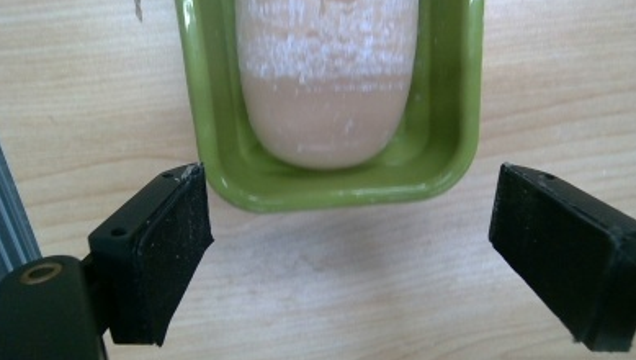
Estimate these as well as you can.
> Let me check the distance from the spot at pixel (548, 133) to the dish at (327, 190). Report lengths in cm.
10.5cm
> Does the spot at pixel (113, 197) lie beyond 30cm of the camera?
no
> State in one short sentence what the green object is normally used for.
It is a shallow container normally used for holding things.
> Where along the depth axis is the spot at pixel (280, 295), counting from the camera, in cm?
16.9cm
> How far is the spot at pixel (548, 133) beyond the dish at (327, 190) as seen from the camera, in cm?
3.4cm
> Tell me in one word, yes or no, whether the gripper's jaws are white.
No
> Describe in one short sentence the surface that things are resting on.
They are resting on a light surface with a wood-grain pattern.
